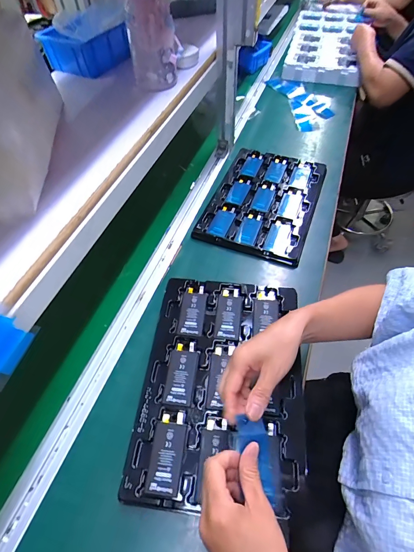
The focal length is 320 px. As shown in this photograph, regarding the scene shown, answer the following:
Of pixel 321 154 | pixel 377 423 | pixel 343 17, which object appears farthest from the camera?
pixel 343 17

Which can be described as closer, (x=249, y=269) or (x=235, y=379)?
(x=235, y=379)

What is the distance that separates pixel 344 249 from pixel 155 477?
4.315 feet

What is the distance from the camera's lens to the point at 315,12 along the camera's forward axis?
1.416m

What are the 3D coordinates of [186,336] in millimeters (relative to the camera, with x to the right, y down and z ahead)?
(-33, 97, 510)

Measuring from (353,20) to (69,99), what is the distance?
4.282ft

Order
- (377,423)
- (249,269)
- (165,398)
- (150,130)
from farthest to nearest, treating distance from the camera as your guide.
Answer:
(249,269), (150,130), (165,398), (377,423)

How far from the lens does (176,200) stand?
82.1 centimetres

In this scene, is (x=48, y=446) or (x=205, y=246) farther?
(x=205, y=246)

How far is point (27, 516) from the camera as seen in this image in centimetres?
41.7

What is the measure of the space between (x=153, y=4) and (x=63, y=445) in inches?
26.70

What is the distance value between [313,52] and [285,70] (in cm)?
16.0

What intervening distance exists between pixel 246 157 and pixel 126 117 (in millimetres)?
332

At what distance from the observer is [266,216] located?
69.5 centimetres

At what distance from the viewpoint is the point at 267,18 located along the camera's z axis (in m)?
1.285

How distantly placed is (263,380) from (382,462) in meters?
0.130

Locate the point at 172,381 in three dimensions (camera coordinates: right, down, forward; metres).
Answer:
(-0.051, 0.156, 0.471)

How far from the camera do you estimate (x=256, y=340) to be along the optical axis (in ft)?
1.237

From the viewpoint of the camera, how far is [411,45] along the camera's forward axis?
84.5 cm

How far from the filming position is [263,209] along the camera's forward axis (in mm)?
709

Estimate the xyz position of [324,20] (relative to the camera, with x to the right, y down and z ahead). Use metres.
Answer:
(0.499, -1.085, 1.345)

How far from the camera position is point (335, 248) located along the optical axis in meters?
1.450

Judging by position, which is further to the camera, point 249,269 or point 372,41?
point 372,41
